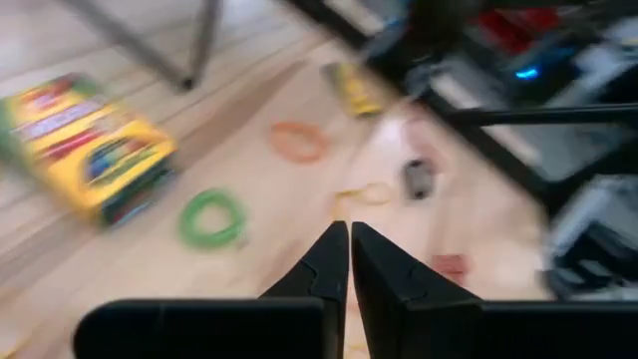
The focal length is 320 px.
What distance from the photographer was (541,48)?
129.47 inches

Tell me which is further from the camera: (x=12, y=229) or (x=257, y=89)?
(x=257, y=89)

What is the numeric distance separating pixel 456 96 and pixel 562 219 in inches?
11.14

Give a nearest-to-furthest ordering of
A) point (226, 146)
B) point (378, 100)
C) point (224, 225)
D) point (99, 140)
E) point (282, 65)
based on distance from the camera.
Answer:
1. point (99, 140)
2. point (224, 225)
3. point (226, 146)
4. point (282, 65)
5. point (378, 100)

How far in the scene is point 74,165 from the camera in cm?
21.0

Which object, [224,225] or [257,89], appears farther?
[257,89]

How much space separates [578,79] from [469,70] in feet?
3.320

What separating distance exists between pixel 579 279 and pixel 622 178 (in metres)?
0.227

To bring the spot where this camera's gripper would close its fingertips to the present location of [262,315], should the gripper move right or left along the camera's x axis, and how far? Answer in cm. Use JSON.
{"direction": "left", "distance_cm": 1.6}

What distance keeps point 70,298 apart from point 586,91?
161.81 inches

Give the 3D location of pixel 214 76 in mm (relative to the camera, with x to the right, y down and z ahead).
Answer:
(-119, -118, 359)

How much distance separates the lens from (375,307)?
74 mm

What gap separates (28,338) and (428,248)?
342mm

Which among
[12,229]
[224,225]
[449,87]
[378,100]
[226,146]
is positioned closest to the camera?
[12,229]

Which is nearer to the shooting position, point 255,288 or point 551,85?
point 255,288

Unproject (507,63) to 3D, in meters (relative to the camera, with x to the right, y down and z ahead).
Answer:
(2.039, -1.303, 3.502)

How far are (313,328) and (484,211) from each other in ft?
1.640

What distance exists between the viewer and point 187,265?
23.5cm

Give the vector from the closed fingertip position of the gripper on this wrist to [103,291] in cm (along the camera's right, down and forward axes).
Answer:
(-14.8, 5.0, 9.2)

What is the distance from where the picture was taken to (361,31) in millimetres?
575

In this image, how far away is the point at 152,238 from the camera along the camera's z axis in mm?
233

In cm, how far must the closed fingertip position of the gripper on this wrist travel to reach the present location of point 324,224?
20.8

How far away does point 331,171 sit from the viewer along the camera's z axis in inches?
14.30

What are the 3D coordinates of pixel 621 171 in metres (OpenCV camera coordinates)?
(0.461, -0.017, 0.491)

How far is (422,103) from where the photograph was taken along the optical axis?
557mm

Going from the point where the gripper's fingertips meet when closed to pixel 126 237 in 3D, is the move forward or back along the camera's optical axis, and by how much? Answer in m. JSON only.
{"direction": "forward", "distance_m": 0.116}

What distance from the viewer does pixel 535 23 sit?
10.800ft
